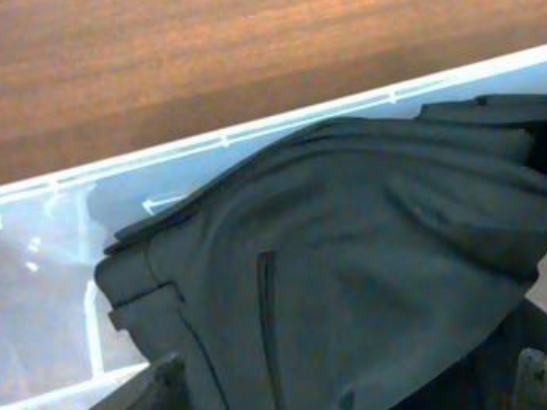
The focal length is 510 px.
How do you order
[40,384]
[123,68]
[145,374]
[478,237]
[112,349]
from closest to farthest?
[145,374] → [478,237] → [40,384] → [112,349] → [123,68]

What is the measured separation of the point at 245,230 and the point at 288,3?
0.755 ft

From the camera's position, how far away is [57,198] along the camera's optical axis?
0.28m

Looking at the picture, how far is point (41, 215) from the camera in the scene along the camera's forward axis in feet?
0.96

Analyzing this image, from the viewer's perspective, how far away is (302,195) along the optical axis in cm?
26.3

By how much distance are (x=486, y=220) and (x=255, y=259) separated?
0.12 metres

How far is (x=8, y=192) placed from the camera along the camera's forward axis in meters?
0.27

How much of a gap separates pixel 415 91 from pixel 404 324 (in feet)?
0.37

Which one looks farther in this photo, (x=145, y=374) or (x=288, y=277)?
(x=288, y=277)

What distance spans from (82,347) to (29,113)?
0.19 m

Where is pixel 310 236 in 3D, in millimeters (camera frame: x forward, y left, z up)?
(261, -20, -16)

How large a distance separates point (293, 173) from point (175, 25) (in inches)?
8.96

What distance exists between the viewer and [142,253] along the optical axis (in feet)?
0.97

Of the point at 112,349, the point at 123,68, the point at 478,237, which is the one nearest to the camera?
the point at 478,237

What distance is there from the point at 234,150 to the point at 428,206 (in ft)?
0.33

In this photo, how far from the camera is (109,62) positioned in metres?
0.43

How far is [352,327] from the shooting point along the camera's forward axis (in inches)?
9.86

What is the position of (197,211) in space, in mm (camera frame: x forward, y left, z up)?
(284, 39, -3)

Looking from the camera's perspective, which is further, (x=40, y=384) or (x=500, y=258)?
(x=40, y=384)

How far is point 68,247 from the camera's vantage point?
0.34 metres

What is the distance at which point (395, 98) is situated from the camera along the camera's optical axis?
0.24 meters

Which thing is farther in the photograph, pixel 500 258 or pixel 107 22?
pixel 107 22

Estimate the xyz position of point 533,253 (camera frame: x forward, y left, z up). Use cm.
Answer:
(23.3, -12.7, -2.4)
